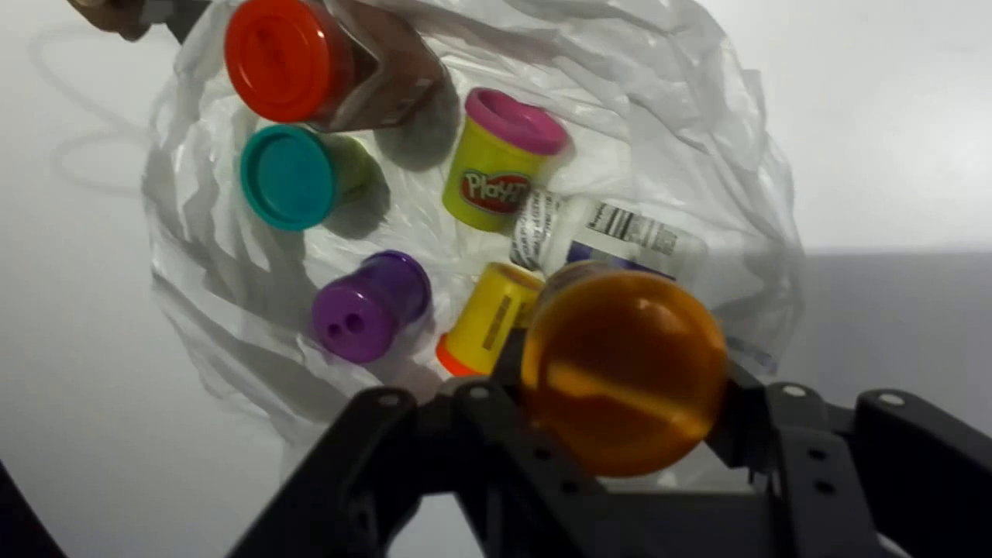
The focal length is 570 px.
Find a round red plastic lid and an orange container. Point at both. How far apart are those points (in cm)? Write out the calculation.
Round red plastic lid: at (287, 45), depth ~ 20.2 cm
Orange container: at (625, 347), depth ~ 14.3 cm
Offset across the image ~ 14.7 cm
Depth offset = 20.2 - 14.3 = 5.9 cm
Distance = sqrt(offset across the image**2 + depth offset**2) = sqrt(14.7**2 + 5.9**2) = 15.8 cm
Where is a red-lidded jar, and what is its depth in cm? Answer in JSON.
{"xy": [335, 68], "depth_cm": 20.6}
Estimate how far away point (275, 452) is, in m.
0.417
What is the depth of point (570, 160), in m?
0.286
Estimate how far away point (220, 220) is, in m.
0.297
